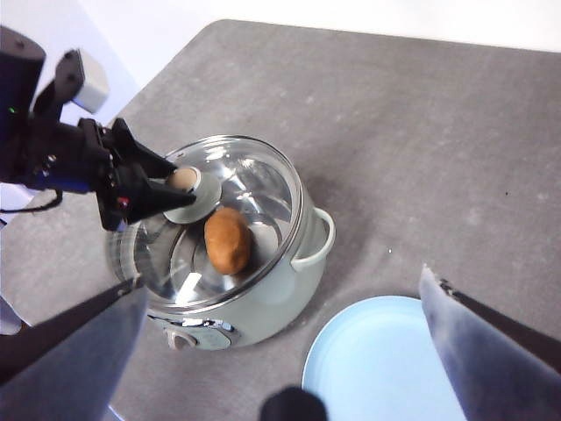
How long would the potato at (226,231) be if I held it up to a ruler?
Answer: Roughly 8.3 centimetres.
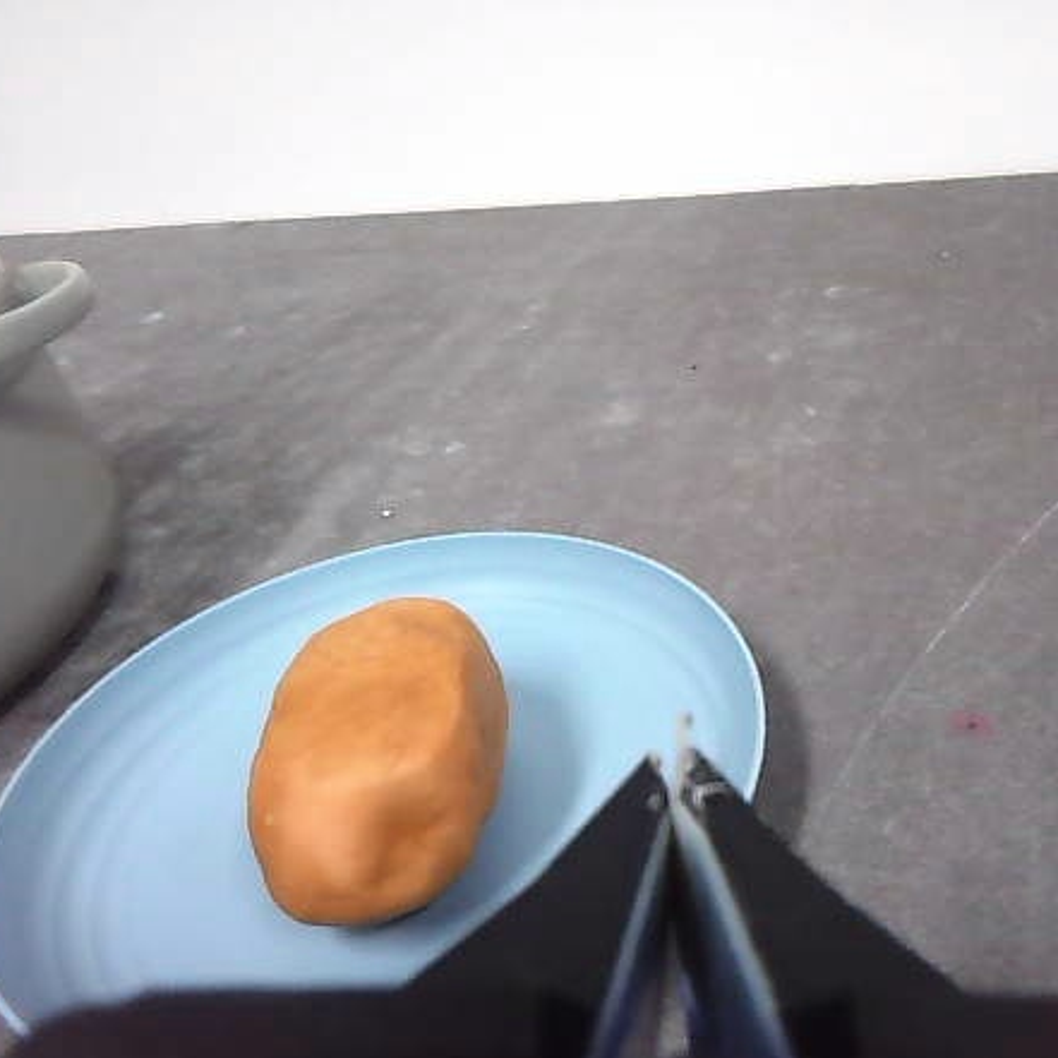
How long would the orange-brown potato at (377,768) be if I held it up to a ruler?
Answer: Roughly 8.0 centimetres.
